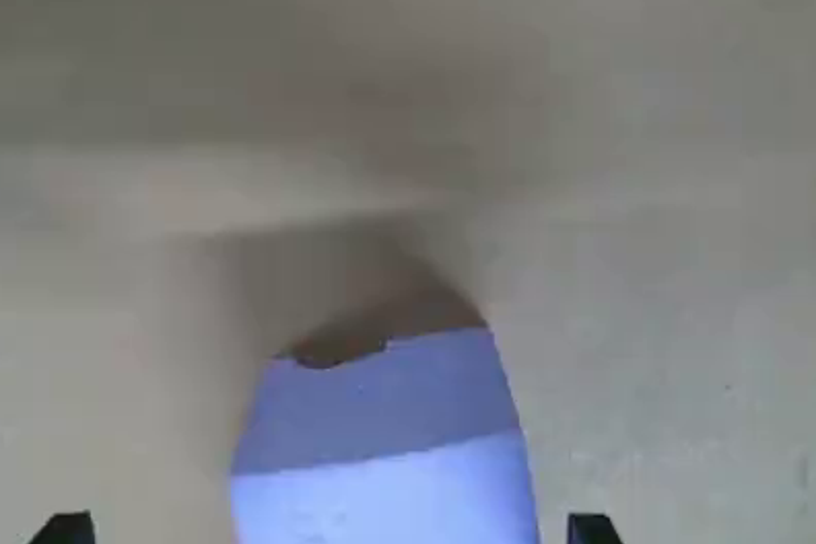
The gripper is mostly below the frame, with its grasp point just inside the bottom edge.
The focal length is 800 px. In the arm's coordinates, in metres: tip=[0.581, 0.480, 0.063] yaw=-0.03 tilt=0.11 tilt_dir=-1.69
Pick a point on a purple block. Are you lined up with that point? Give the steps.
Purple block: pixel (390, 534)
Spot straight below the gripper: (338, 519)
Offset right in the image: about 0.010 m
Offset up in the image: about 0.004 m
Image right, in the arm's axes = (cos(yaw), sin(yaw)) = (cos(-0.03), sin(-0.03)) = (1.000, -0.030)
Image up, in the arm's axes = (-sin(yaw), cos(yaw)) = (0.030, 1.000)
Move = offset right * image right + offset up * image up = 0.010 * (1.000, -0.030) + 0.004 * (0.030, 1.000) = (0.010, 0.004) m
Goal = tip + move = (0.581, 0.480) + (0.010, 0.004) = (0.591, 0.484) m
Length of the move = sqrt(0.010^2 + 0.004^2) = 0.011 m
Lined up (within 0.02 m)? 0.011 < 0.02, so yes
